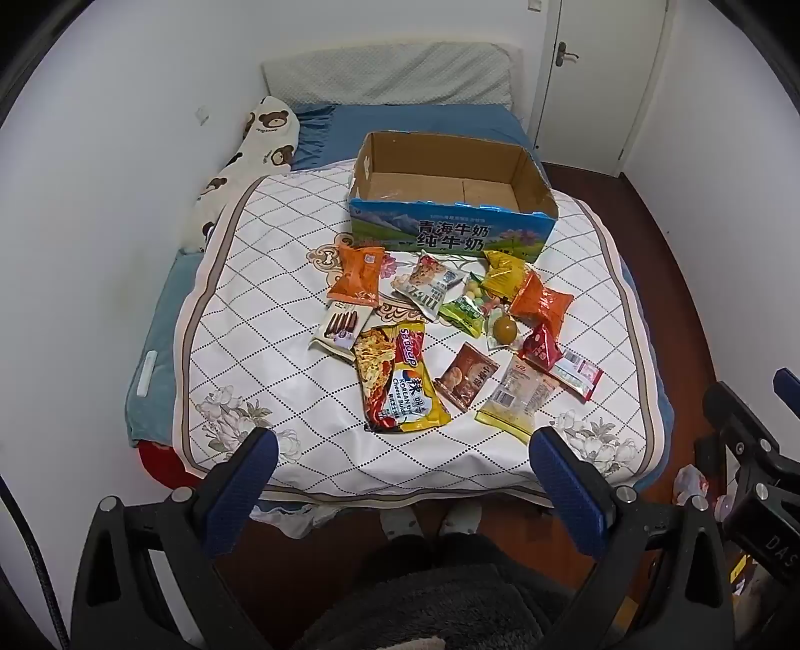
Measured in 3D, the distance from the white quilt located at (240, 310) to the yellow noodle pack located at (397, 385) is 25.9 centimetres.
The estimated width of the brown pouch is 4.8 centimetres.
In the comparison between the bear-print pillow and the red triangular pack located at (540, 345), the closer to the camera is the red triangular pack.
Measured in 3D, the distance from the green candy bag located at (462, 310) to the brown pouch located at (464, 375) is 9.2 centimetres.
